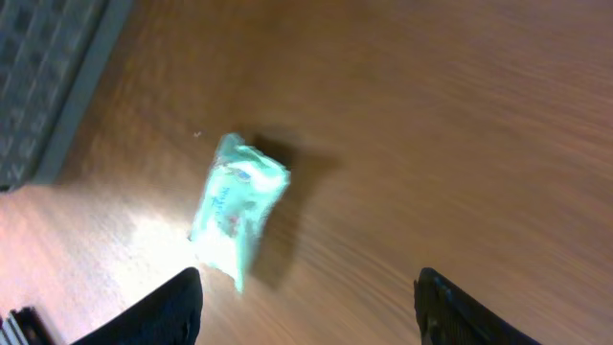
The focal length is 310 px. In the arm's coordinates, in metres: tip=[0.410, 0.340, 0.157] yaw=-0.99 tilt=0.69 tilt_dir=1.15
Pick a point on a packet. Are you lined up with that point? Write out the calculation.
Packet: at (247, 181)
Going straight down, the gripper lands at: (389, 243)
Error right in the image ≈ -0.110 m
Error up in the image ≈ 0.049 m
Image right, in the arm's axes = (cos(yaw), sin(yaw)) = (cos(-0.99), sin(-0.99)) = (0.549, -0.836)
Image up, in the arm's axes = (-sin(yaw), cos(yaw)) = (0.836, 0.549)
Move = error right × image right + error up × image up = -0.110 × (0.549, -0.836) + 0.049 × (0.836, 0.549) = (-0.019, 0.119) m
Goal = tip + move = (0.410, 0.340) + (-0.019, 0.119) = (0.391, 0.459) m
Length of the move = √((-0.019)² + 0.119²) = 0.121 m
Lined up (within 0.02 m)? 0.121 ≥ 0.02, so no
